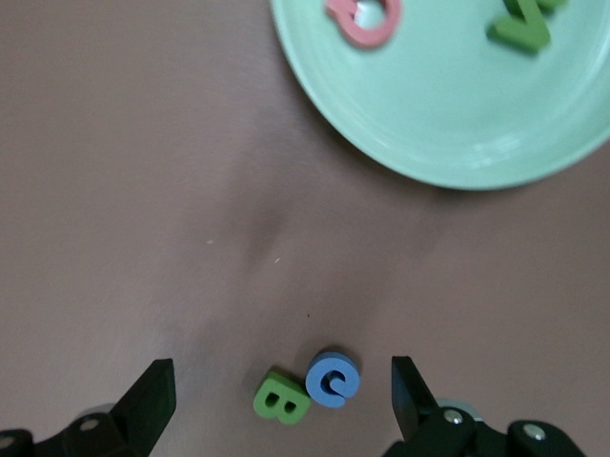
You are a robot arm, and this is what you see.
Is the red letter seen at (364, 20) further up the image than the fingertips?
yes

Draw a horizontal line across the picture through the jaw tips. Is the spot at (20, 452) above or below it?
below

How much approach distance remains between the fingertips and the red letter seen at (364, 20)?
44mm

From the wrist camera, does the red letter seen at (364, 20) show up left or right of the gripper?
right

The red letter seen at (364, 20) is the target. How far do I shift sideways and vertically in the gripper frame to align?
right by 41mm and up by 164mm

